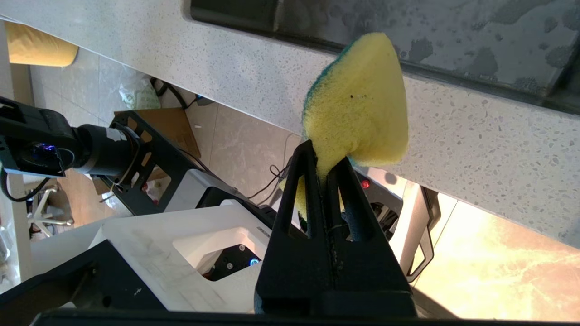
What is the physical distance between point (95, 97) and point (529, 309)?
8.790 ft

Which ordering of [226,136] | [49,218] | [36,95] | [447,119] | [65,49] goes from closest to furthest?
[447,119]
[226,136]
[65,49]
[36,95]
[49,218]

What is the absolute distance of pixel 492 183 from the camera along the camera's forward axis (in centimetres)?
26.4

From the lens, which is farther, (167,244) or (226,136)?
(226,136)

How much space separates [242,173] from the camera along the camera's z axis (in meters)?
1.542

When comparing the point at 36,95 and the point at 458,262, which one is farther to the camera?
the point at 36,95

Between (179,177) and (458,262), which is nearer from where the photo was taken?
(179,177)

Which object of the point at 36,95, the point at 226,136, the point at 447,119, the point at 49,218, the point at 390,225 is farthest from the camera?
the point at 49,218

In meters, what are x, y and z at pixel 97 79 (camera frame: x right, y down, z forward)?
(-1.376, -0.608, 2.063)

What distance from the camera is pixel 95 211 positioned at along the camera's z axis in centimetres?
255.1

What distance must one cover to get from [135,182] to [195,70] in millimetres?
256

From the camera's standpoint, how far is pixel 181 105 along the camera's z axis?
1715mm

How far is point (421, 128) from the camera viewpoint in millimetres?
286

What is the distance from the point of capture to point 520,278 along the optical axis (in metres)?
1.013

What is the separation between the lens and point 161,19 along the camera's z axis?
0.452m

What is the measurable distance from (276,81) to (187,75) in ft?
0.539

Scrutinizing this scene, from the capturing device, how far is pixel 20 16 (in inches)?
27.62

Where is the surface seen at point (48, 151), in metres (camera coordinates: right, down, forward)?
(-0.353, -0.020, 0.422)

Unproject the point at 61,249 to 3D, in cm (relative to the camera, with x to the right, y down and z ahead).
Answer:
(-118.1, 43.6, 149.3)

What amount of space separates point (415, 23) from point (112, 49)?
526mm

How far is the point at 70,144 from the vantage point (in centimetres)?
43.4

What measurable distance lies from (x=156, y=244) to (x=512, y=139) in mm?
328
